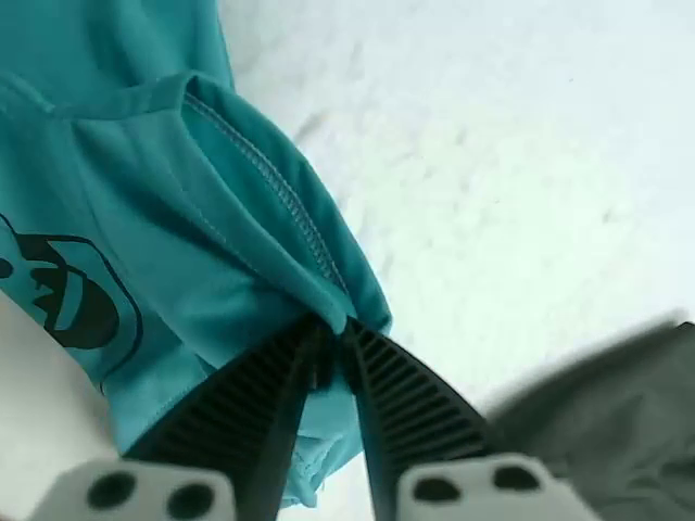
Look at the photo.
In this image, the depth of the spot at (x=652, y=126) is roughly 10.5 inches.
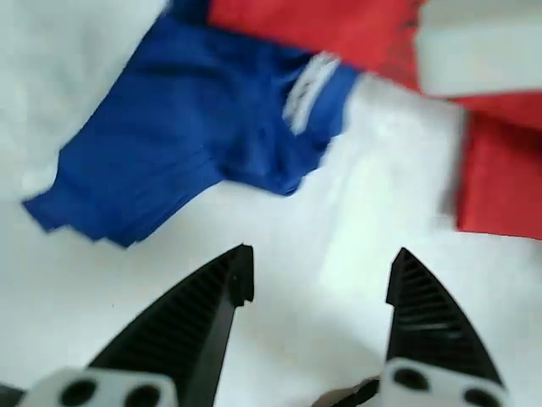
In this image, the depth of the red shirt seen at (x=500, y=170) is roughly 7.9 inches.
